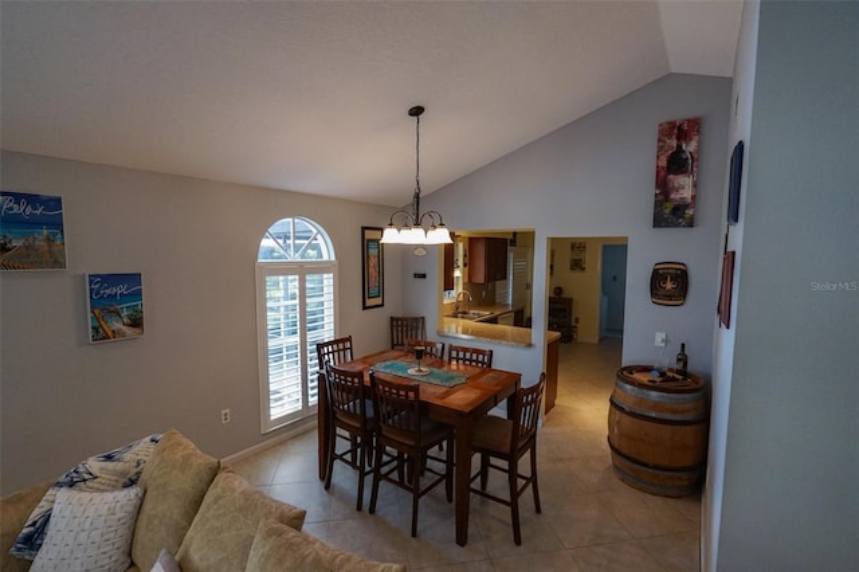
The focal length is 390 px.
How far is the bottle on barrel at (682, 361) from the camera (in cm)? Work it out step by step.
Edge pixels: (682, 342), (682, 376)
Real size ≈ 29.1 cm
Apparent size = 376 - 342 = 34 px
Depth = focal length * real size / apparent size = 390 * 29.1 / 34 = 333.8 cm
